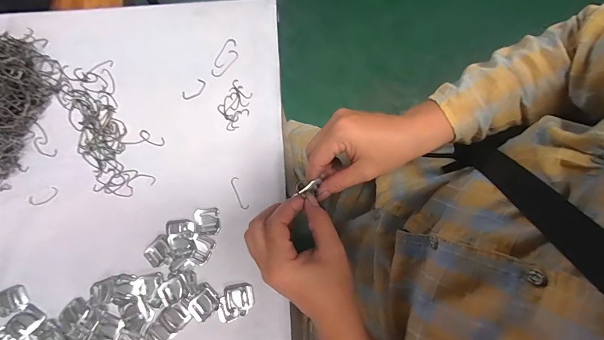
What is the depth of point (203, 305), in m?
0.39
